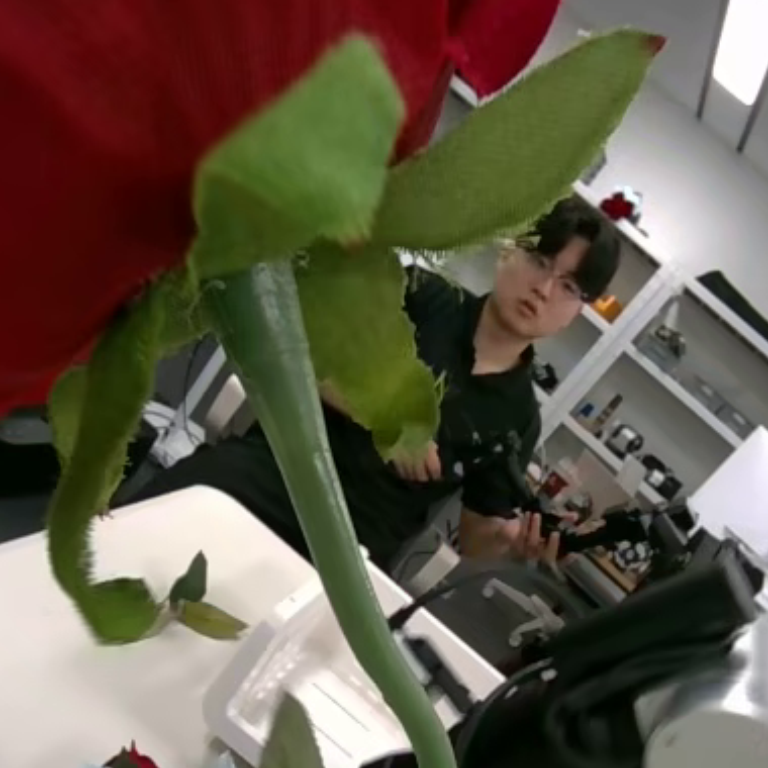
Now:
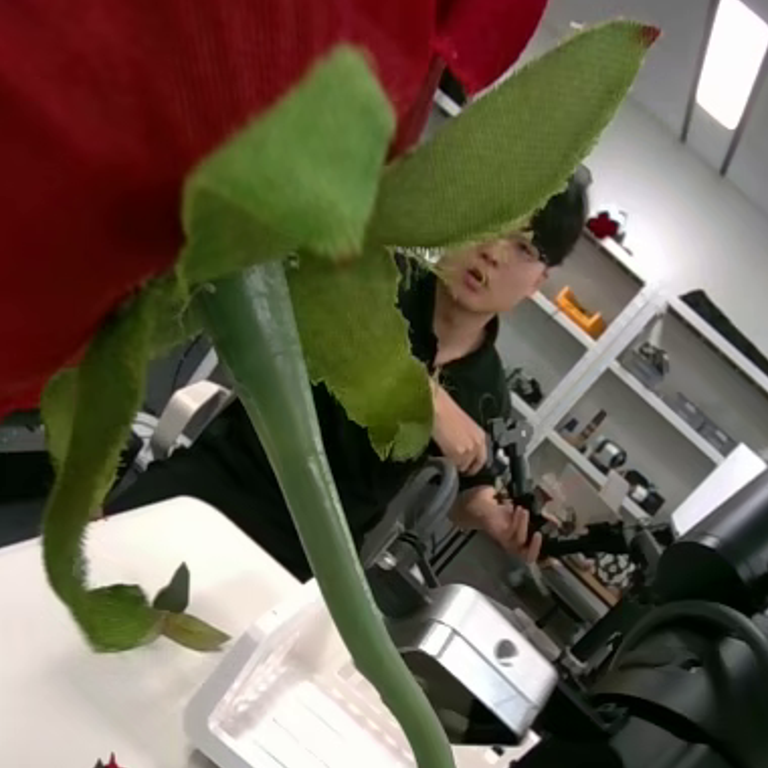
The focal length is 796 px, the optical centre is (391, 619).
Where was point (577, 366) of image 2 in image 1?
[592, 350]
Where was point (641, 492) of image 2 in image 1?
[658, 476]
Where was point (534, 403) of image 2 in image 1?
[549, 388]
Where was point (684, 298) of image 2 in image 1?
[700, 279]
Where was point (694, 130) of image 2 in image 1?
[710, 107]
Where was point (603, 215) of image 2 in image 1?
[618, 195]
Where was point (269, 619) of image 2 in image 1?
[287, 606]
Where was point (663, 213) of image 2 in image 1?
[680, 192]
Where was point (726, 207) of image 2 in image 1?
[744, 185]
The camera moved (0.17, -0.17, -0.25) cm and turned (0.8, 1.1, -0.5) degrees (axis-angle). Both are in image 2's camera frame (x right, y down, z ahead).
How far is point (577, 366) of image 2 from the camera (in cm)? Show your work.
Match in image 1: (592, 350)
Lens distortion: small
Without the rotation = (592, 350) rotated by (-0.8, -1.1, 0.5) degrees = (577, 365)
Disparity in y = 365 - 366 = -1 px, too small to triangulate
Estimated depth ≈ 517.9 cm
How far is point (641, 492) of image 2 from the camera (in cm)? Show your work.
Match in image 1: (658, 476)
Lens distortion: small
Without the rotation = (658, 476) rotated by (-0.8, -1.1, 0.5) degrees = (642, 491)
Disparity in x = 642 - 641 = 1 px, too small to triangulate
Estimated depth ≈ 502.6 cm
